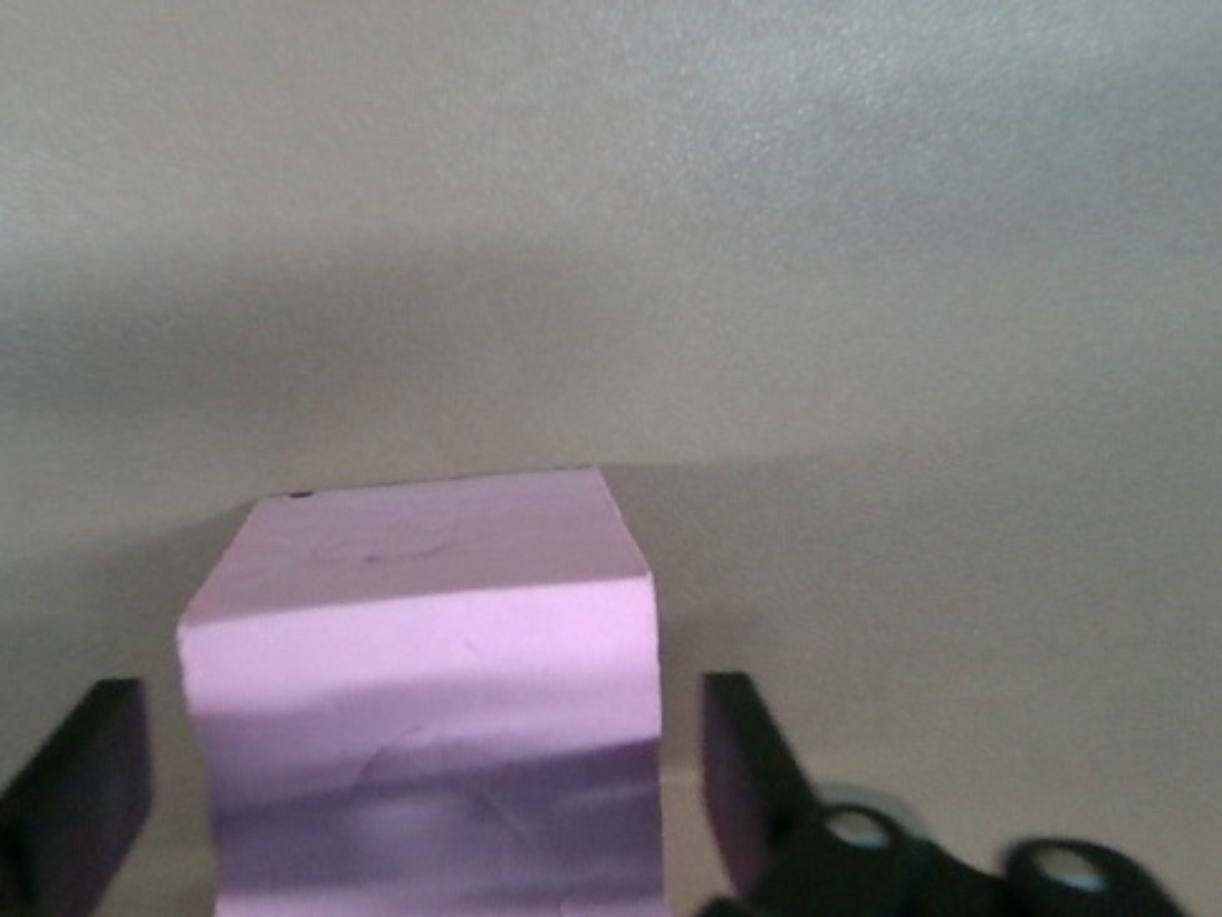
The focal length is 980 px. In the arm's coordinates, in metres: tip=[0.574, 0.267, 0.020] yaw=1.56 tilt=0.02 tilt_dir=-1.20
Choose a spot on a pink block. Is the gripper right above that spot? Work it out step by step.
Pink block: at (420, 665)
Spot straight below the gripper: (426, 690)
Error right in the picture: about 0.003 m
Error up in the picture: about 0.023 m
Picture right, in the arm's axes = (cos(yaw), sin(yaw)) = (cos(1.56), sin(1.56)) = (0.011, 1.000)
Picture up, in the arm's axes = (-sin(yaw), cos(yaw)) = (-1.000, 0.011)
Move = error right * picture right + error up * picture up = 0.003 * (0.011, 1.000) + 0.023 * (-1.000, 0.011) = (-0.023, 0.003) m
New position = tip + move = (0.574, 0.267) + (-0.023, 0.003) = (0.551, 0.270) m
Length of the move = sqrt((-0.023)^2 + 0.003^2) = 0.023 m
Lined up (within 0.02 m)? 0.023 >= 0.02, so no
